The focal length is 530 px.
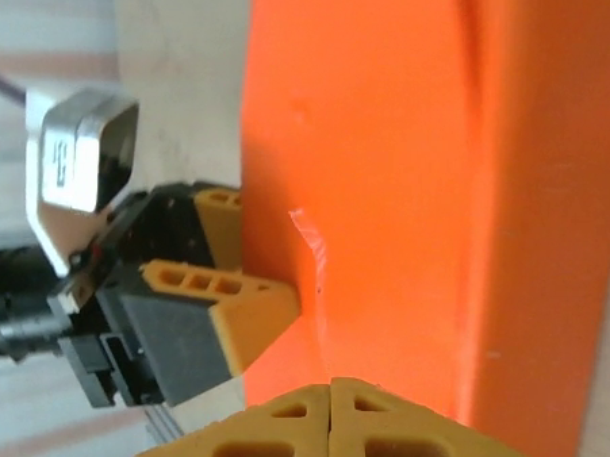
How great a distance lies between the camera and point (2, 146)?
2.270ft

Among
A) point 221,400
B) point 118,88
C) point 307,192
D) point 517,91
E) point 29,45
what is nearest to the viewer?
point 517,91

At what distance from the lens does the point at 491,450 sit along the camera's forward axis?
0.067 meters

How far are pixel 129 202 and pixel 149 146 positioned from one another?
0.378 meters

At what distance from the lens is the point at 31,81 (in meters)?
0.695

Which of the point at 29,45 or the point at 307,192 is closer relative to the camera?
the point at 307,192

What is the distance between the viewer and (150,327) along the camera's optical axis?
21.3 centimetres

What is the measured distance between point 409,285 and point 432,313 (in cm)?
1.1

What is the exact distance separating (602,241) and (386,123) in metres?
0.079

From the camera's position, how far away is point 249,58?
0.746 feet

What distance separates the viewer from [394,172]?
0.512 ft

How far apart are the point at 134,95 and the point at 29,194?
47.6 cm

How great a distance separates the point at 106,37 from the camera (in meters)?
0.729

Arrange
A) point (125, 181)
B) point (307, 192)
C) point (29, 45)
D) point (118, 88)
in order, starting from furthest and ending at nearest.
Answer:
point (118, 88)
point (29, 45)
point (125, 181)
point (307, 192)

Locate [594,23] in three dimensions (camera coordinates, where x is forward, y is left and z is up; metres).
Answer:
(0.131, -0.074, 0.052)

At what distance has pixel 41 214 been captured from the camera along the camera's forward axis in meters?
0.229

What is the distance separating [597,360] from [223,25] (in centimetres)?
35.2

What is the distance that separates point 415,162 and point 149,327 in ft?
0.417

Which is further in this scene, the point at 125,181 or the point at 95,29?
the point at 95,29

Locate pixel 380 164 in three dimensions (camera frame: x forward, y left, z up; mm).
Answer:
(161, -23, 20)

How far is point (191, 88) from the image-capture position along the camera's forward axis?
1.631 ft

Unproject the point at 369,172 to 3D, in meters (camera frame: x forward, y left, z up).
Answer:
(0.167, -0.021, 0.018)

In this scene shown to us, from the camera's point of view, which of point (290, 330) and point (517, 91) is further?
point (290, 330)
